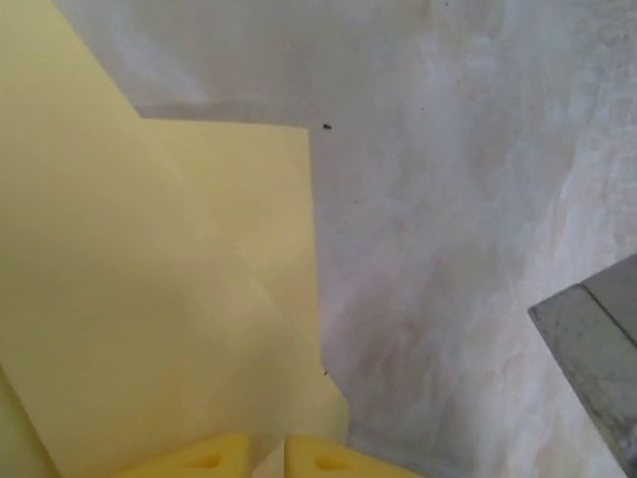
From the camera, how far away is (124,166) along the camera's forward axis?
0.079 meters

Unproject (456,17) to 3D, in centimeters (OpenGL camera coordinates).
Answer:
(3.8, 6.2, -16.1)

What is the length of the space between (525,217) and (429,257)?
2.60 inches

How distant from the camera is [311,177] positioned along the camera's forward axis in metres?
0.114

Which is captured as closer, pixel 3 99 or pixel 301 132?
pixel 3 99

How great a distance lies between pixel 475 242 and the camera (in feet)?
0.559

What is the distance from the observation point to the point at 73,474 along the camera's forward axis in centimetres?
7.3

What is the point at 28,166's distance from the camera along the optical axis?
6.9cm

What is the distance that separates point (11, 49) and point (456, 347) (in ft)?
0.441

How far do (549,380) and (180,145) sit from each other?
0.184 meters

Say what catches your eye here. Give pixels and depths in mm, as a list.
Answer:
- sheet (34, 267): 70 mm

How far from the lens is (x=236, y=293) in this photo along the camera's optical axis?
0.096 meters

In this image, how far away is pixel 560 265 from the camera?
0.747 ft

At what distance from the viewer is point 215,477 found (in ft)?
0.236

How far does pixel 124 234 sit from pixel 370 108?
0.070 m

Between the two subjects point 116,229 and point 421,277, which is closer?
point 116,229

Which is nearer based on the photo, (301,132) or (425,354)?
(301,132)

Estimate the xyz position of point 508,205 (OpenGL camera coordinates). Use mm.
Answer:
(62, 11, -189)
